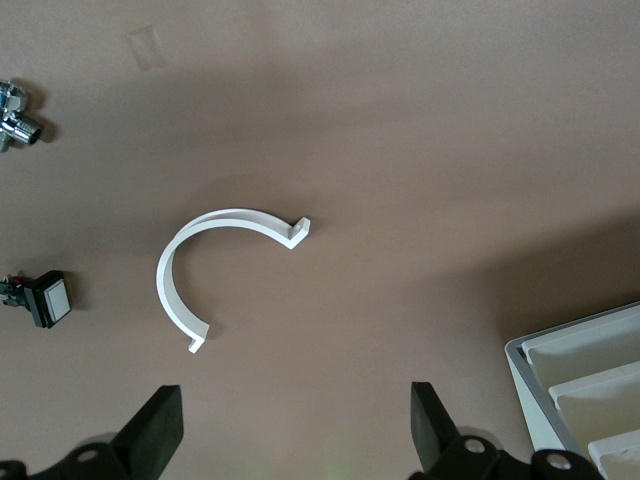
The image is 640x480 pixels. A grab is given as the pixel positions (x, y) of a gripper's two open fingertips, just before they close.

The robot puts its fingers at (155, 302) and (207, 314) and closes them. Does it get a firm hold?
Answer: No

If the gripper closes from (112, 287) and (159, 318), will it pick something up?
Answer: No

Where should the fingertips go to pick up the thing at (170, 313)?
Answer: [[165, 229], [191, 246]]

